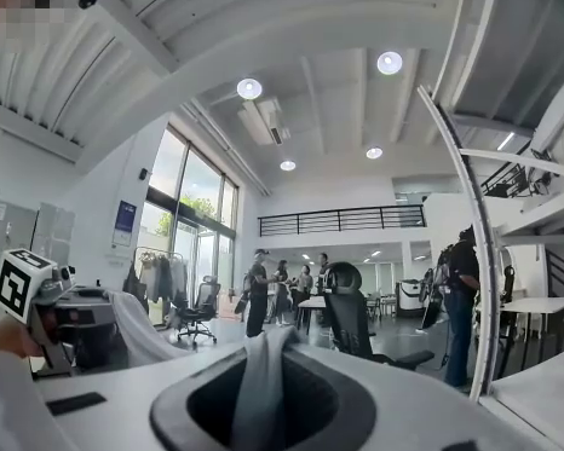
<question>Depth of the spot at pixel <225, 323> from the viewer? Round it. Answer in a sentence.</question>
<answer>Its depth is about 3.8 metres.</answer>
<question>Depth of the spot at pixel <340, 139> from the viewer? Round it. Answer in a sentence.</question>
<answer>Its depth is about 6.3 metres.</answer>
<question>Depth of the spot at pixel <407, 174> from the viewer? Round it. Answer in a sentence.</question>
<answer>Its depth is about 5.9 metres.</answer>
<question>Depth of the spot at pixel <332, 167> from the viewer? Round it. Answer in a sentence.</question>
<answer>Its depth is about 6.8 metres.</answer>
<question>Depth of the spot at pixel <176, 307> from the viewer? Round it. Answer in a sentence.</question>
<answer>Its depth is about 2.8 metres.</answer>
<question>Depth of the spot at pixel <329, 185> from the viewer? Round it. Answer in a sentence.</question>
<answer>Its depth is about 6.7 metres.</answer>
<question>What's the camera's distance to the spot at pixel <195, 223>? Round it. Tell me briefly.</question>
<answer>Estimated at 4.2 metres.</answer>
